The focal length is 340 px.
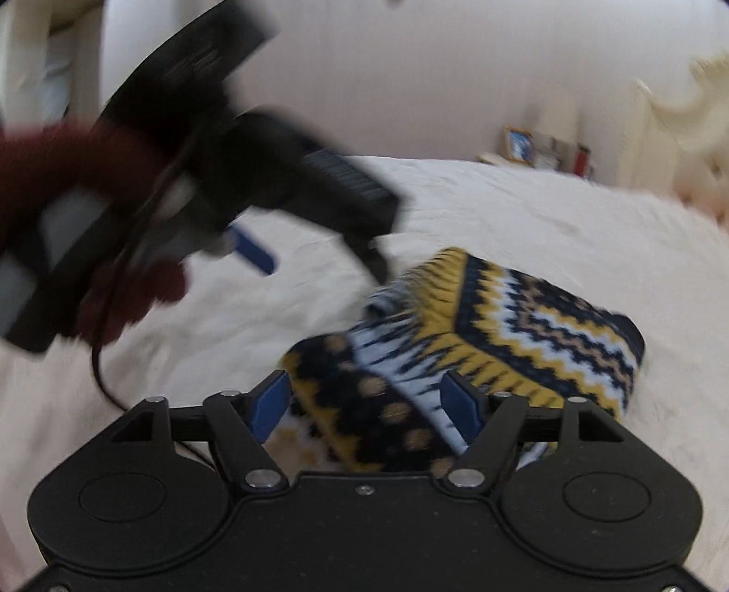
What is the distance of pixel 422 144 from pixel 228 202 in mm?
1367

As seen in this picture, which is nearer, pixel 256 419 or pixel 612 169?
pixel 256 419

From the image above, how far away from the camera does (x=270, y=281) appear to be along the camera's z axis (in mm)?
315

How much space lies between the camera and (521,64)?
117.4 centimetres

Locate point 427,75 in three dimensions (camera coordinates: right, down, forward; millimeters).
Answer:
(251, -893, 1166)

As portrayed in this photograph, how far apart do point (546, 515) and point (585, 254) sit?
48.9 centimetres

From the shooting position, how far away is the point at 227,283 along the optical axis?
1.003 feet

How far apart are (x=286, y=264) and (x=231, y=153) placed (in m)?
0.211

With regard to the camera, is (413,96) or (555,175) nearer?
(555,175)

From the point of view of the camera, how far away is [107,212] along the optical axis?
11.1cm

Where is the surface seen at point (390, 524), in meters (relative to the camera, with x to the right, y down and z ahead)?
(0.004, 0.036, 0.046)

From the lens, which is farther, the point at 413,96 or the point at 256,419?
the point at 413,96

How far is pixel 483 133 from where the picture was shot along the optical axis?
1351mm

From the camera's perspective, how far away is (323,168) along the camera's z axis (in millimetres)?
134

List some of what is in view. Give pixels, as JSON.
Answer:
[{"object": "black cable", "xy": [96, 370]}, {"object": "dark red sleeve", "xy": [48, 161]}, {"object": "garment", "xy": [523, 328]}]

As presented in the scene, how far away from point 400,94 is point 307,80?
1.213ft

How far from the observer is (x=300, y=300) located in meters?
0.297

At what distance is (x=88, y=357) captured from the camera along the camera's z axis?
21.7 cm
